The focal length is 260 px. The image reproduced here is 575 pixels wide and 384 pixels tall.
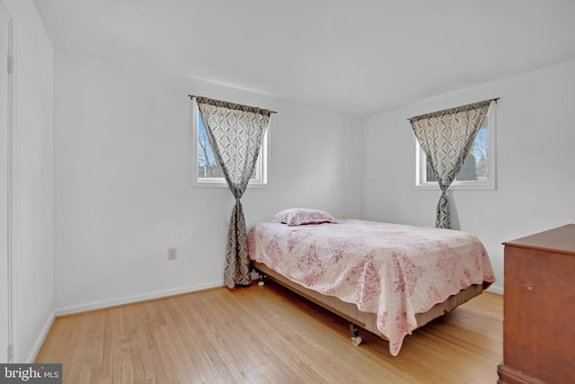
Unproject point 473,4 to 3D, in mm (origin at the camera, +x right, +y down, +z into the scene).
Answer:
(1229, -1238, 1710)

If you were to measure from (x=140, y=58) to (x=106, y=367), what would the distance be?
2.47m

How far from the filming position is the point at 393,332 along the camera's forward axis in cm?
153

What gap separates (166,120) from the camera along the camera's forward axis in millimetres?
2701

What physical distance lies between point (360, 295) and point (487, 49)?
2335 mm

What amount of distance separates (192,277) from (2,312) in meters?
1.64

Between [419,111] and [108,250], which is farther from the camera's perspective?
[419,111]

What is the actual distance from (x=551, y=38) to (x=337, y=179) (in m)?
2.58

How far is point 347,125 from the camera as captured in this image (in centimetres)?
414

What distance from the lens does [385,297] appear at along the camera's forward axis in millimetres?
1544

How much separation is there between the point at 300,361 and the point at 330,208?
2501 millimetres

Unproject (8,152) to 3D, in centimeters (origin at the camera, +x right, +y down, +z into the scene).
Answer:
(-144, -20, 134)

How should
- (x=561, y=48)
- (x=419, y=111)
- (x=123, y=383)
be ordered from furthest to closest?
(x=419, y=111)
(x=561, y=48)
(x=123, y=383)

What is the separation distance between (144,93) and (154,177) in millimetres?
840

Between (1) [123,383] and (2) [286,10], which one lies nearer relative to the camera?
(1) [123,383]

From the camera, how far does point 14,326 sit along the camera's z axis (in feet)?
4.51

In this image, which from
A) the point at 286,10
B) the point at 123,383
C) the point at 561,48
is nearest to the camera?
the point at 123,383

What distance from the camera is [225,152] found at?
2.96 metres

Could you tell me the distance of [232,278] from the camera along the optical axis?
9.38 feet

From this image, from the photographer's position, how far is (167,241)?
268 cm

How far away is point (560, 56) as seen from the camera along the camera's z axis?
2350 millimetres

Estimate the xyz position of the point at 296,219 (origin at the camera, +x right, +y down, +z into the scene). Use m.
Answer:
(0.10, 0.31, 2.87)

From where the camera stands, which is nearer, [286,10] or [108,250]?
[286,10]
